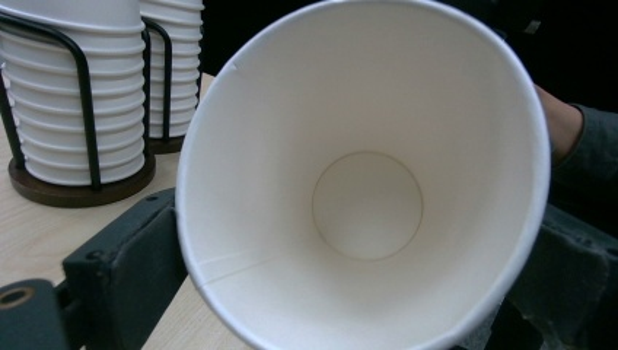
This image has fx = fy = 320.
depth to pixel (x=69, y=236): 0.22m.
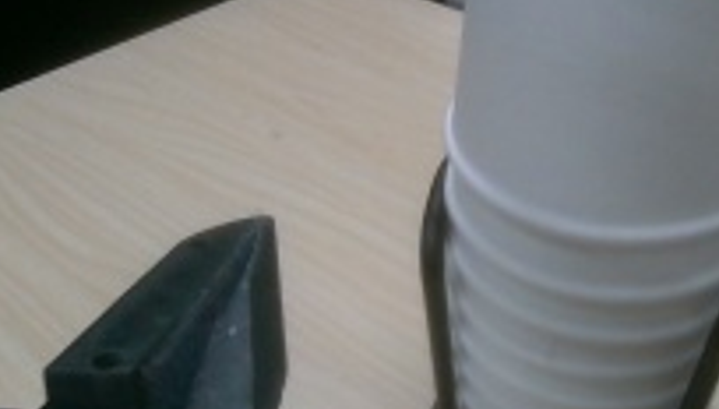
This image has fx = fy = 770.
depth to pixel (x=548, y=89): 0.16m.
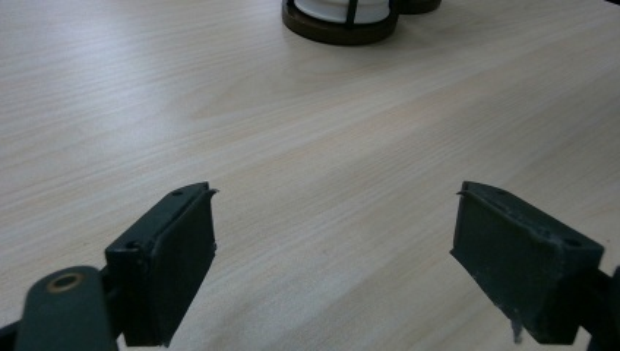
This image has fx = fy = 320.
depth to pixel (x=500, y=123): 0.21m.
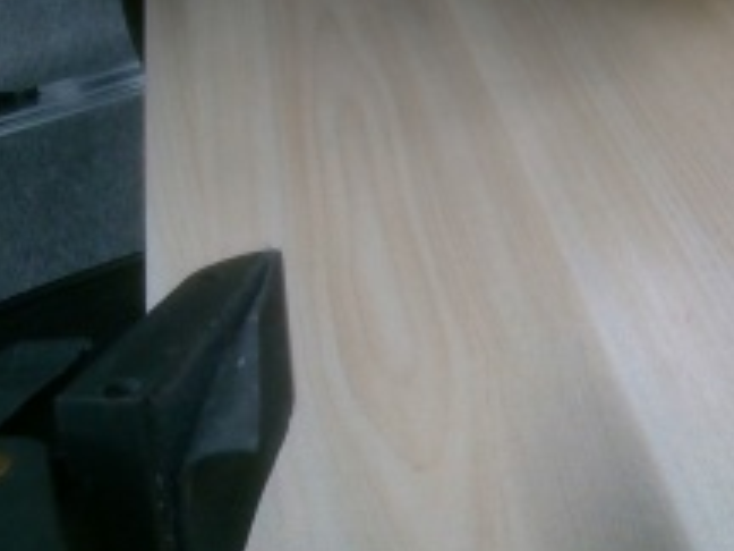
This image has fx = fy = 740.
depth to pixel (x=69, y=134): 1.26m.
